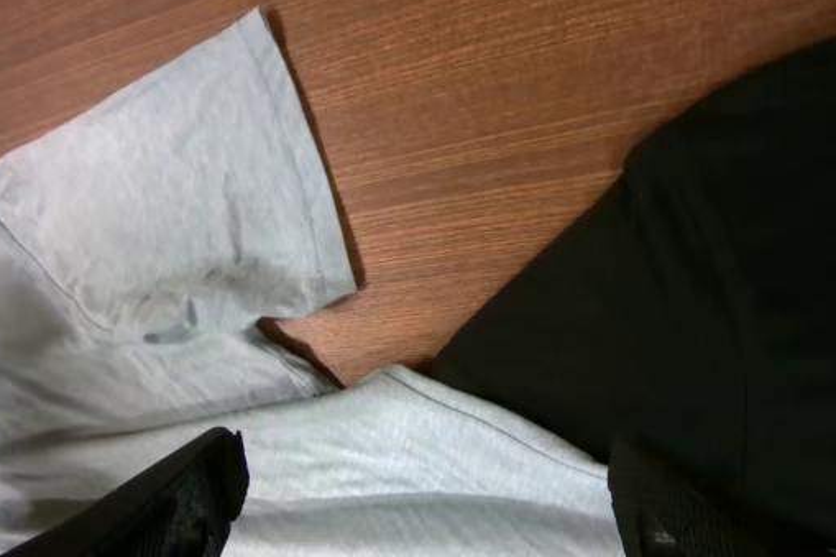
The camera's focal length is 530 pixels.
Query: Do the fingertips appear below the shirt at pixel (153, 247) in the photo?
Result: Yes.
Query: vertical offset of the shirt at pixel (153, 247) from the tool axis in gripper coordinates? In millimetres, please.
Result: It's 51 millimetres down.
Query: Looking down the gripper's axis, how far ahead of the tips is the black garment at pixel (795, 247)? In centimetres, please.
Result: Approx. 13.3 centimetres.
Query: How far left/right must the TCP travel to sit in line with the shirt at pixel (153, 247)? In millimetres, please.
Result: 161 millimetres to the left, approximately.
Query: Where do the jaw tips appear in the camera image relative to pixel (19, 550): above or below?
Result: The jaw tips appear above pixel (19, 550) in the camera image.
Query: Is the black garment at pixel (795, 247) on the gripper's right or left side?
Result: Should be right.
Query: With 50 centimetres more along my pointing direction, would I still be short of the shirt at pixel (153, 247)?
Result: No.
